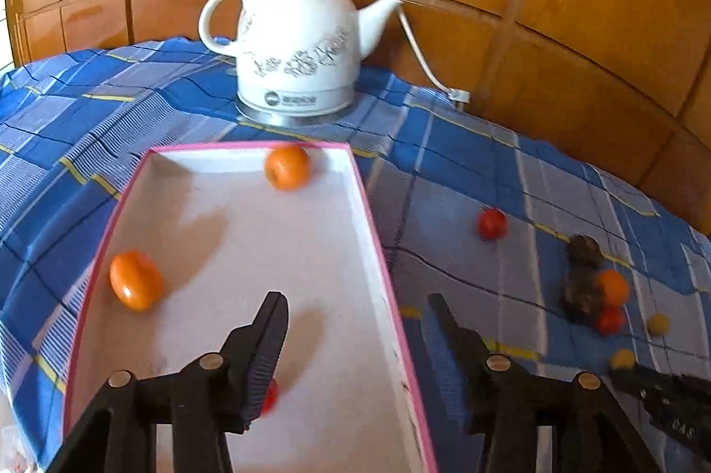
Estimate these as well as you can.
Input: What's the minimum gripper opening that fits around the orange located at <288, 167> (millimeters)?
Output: 41 mm
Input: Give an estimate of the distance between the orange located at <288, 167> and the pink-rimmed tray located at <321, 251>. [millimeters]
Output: 73 mm
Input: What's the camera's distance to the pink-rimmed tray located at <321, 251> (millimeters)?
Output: 232 mm
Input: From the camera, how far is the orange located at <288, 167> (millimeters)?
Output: 252 mm
